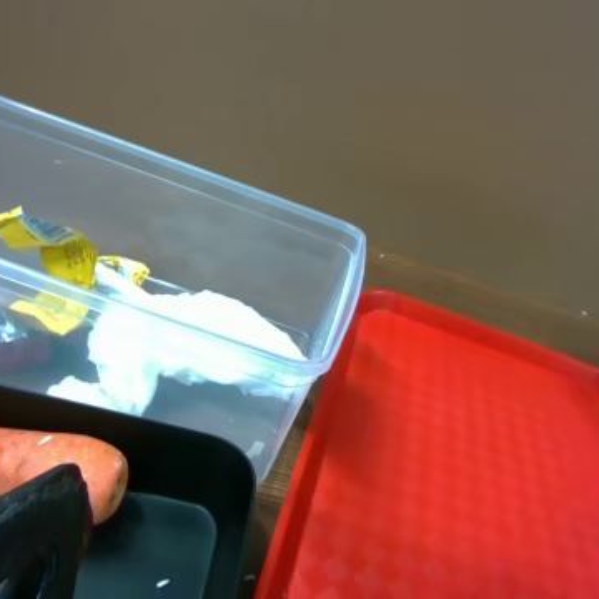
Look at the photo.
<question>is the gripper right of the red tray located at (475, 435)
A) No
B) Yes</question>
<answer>A) No</answer>
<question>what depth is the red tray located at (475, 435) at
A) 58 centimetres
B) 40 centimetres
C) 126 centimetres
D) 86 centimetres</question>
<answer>B) 40 centimetres</answer>
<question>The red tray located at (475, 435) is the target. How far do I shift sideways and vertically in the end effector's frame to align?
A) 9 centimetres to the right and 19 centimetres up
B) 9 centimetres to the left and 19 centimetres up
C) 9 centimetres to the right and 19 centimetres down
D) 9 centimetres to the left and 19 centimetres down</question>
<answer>C) 9 centimetres to the right and 19 centimetres down</answer>
